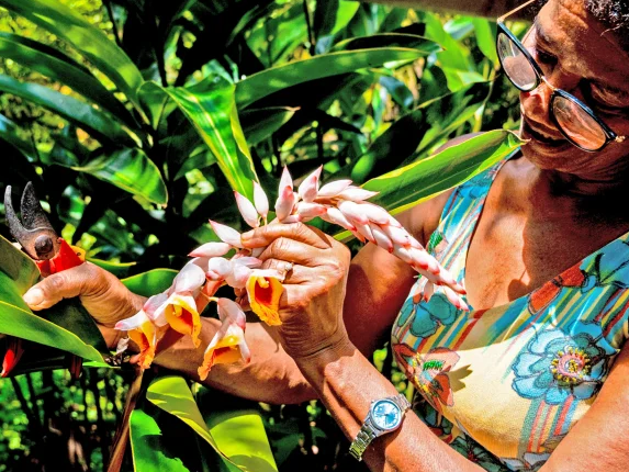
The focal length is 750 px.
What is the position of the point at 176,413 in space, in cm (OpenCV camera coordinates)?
(-14, 17, 74)

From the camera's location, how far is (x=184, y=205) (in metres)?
1.35

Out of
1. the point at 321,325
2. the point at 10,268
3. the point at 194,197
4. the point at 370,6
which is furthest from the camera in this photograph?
the point at 370,6

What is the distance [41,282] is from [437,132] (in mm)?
686

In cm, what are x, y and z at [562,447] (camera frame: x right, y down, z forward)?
(28, 23, 83)

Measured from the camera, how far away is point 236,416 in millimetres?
891

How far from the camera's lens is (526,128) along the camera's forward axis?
34.1 inches

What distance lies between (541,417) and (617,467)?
0.44 ft

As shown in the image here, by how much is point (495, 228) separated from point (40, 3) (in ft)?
2.10

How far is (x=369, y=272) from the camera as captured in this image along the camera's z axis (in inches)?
41.7

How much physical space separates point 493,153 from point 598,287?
232 mm

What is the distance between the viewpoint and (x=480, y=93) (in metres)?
1.19

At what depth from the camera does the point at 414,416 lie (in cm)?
88

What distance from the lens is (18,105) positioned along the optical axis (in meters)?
1.29

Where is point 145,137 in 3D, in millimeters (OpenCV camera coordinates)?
(-242, -141, 1076)

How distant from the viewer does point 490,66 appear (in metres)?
1.64

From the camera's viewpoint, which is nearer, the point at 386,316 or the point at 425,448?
the point at 425,448

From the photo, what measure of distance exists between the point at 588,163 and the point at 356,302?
1.25ft

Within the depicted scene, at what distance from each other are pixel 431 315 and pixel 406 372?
0.10 m

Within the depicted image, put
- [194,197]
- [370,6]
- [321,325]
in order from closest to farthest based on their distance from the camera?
1. [321,325]
2. [194,197]
3. [370,6]

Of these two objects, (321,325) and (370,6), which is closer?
(321,325)

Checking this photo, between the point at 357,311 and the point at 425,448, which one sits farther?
the point at 357,311

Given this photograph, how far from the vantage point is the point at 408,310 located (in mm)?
1041
